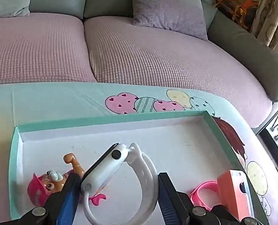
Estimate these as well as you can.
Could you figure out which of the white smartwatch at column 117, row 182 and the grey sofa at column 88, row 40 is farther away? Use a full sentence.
Of the white smartwatch at column 117, row 182 and the grey sofa at column 88, row 40, the one farther from the camera is the grey sofa.

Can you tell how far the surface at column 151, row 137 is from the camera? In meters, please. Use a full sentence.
The estimated depth of the surface at column 151, row 137 from the camera is 0.261 m.

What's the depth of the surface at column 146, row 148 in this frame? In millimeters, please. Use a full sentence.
From the lens, the surface at column 146, row 148 is about 245 mm away.

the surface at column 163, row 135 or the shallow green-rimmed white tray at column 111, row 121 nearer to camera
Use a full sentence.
Measured from the camera, the closer of the surface at column 163, row 135 and the shallow green-rimmed white tray at column 111, row 121 is the shallow green-rimmed white tray at column 111, row 121.

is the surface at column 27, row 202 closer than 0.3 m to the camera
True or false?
True

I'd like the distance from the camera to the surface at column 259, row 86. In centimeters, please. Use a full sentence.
In camera coordinates, the surface at column 259, row 86 has a depth of 68.9 cm.

